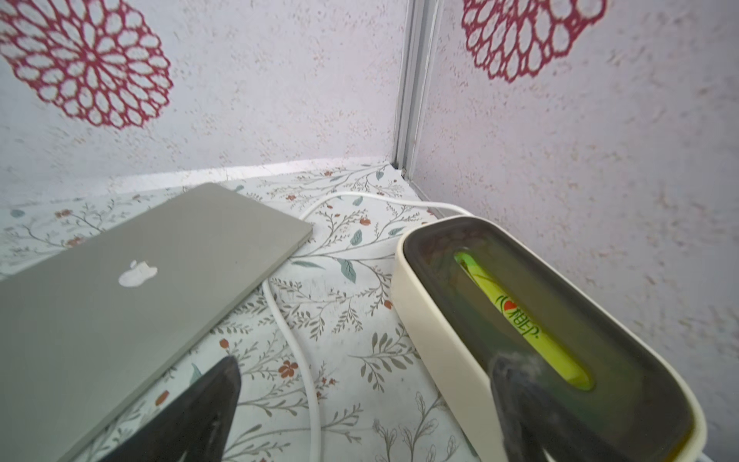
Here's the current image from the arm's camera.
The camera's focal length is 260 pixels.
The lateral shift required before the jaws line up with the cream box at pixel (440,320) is 5cm to the right.
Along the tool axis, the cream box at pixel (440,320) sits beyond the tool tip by 7cm.
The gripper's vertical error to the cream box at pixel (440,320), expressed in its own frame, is 5cm down.
